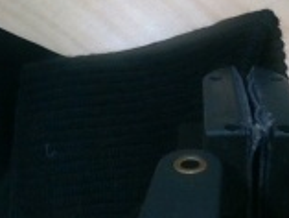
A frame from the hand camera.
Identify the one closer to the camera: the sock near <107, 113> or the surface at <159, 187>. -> The surface at <159, 187>
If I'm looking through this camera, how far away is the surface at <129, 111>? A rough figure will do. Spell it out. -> Sixteen centimetres
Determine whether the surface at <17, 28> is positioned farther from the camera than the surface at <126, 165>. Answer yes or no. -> Yes
